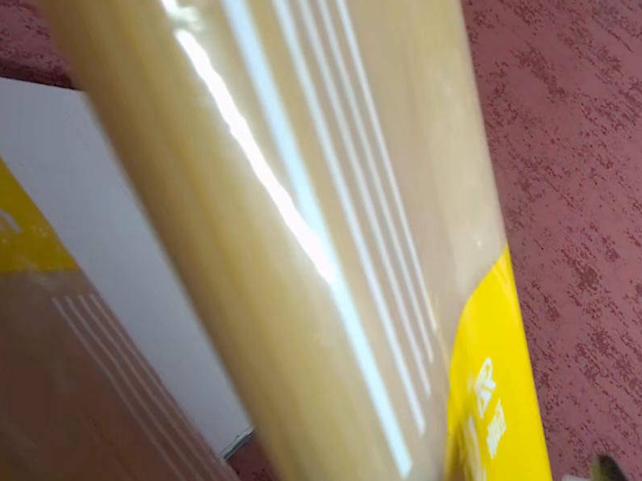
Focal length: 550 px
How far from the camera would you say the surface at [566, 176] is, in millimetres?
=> I'd say 548 mm.
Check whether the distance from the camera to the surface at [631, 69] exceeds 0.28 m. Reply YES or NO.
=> YES
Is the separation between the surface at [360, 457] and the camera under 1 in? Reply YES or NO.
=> NO
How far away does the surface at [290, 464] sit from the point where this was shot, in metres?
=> 0.070 m.
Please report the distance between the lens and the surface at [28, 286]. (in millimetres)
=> Around 198 mm.
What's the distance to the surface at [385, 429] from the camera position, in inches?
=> 2.7 in or so.
